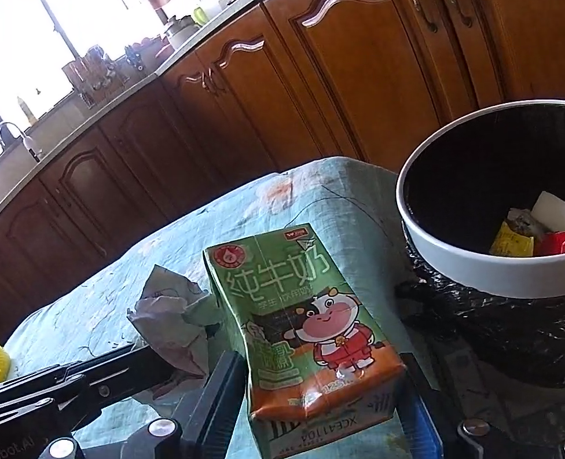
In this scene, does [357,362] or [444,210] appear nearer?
[357,362]

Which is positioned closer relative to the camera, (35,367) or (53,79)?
(35,367)

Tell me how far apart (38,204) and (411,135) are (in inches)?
57.69

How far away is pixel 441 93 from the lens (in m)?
0.638

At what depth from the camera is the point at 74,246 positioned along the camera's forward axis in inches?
55.81

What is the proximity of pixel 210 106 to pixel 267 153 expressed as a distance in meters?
0.316

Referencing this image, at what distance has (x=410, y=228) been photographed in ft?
0.703

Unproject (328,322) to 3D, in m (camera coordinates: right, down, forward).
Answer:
(0.013, 0.026, 0.097)

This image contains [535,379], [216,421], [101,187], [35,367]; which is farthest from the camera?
[101,187]

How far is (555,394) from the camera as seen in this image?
25.4 cm

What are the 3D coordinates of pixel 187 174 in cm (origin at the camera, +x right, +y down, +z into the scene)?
(-45.1, -26.6, 165.0)

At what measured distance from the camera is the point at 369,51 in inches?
27.18

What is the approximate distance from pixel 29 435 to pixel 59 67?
7.417 feet

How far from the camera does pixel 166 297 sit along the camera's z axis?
14.9 centimetres

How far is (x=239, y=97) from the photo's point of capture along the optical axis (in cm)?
117.4

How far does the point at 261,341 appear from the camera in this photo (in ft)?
0.312

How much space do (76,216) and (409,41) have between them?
1440 millimetres

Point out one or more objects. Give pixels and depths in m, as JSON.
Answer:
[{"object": "green milk carton", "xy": [302, 316], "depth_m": 0.100}, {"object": "white-rimmed trash bin", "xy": [528, 269], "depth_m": 0.146}]
